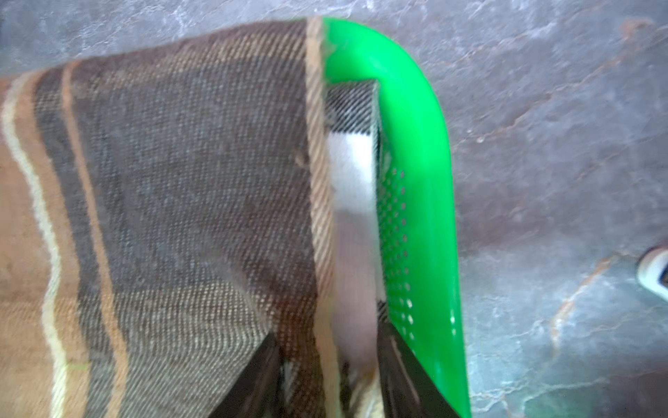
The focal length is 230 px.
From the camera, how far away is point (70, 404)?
11.7 centimetres

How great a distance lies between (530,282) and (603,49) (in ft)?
0.56

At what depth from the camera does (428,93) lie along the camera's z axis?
0.330ft

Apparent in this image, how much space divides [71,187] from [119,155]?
34 mm

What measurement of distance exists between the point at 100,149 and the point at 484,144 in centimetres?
23.8

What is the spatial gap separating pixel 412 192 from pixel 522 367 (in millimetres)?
180

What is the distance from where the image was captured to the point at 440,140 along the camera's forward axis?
9.8 centimetres

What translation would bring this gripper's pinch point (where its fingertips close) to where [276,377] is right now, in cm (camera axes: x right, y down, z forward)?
(-2.0, 0.7, -1.0)

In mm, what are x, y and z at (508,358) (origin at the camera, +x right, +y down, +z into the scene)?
(138, 109, 180)

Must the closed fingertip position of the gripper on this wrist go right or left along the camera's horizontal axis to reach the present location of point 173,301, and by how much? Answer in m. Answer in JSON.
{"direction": "left", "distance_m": 0.077}

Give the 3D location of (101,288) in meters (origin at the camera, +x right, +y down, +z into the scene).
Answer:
(-0.110, 0.036, 0.112)

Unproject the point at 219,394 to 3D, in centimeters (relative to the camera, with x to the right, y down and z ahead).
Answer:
(-5.1, 8.0, 10.8)

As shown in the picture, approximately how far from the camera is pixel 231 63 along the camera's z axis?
0.08 meters

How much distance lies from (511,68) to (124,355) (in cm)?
30.7

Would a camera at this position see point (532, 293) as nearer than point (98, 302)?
No

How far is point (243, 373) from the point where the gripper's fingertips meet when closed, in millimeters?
38

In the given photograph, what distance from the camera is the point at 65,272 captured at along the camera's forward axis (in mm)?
115

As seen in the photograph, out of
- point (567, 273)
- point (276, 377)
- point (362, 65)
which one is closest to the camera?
point (276, 377)

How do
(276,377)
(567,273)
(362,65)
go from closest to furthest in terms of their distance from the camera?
1. (276,377)
2. (362,65)
3. (567,273)

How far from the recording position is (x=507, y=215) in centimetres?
18.3

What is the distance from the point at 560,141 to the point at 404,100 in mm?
162

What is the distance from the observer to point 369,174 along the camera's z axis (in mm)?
104

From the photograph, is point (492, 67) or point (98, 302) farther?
point (492, 67)

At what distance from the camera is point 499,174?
0.18 meters

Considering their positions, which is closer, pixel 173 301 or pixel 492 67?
pixel 173 301

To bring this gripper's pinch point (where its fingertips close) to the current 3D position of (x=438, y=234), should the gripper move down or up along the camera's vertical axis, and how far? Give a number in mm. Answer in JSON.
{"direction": "up", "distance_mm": 40}

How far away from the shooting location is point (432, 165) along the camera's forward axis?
0.326 feet
